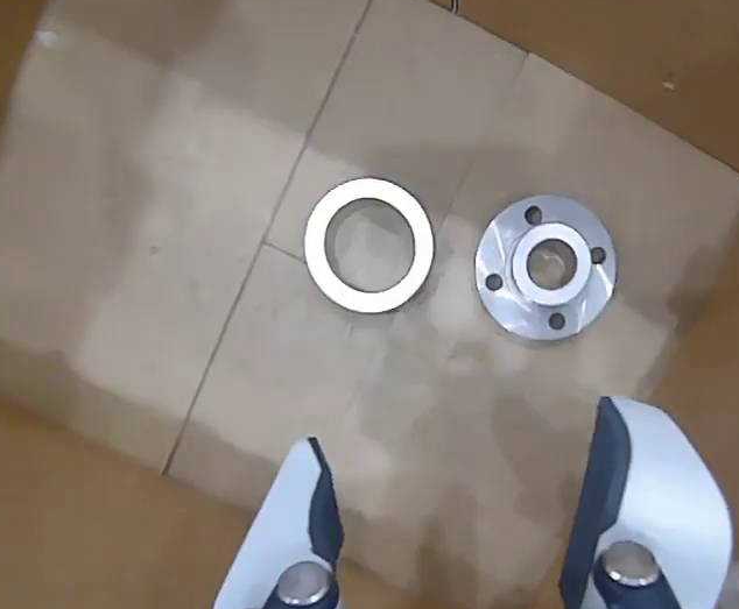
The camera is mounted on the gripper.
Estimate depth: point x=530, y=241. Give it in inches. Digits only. 9.1
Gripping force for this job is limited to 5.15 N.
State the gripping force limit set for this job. 5.15 N
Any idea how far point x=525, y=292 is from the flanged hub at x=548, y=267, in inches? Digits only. 0.7
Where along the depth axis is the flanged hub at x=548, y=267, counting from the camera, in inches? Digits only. 9.3
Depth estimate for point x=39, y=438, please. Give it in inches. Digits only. 9.9
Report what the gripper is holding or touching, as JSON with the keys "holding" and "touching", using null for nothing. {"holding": null, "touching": null}
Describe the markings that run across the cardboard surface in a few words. thin, dark straight lines
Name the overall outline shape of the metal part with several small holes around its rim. round, like a disc
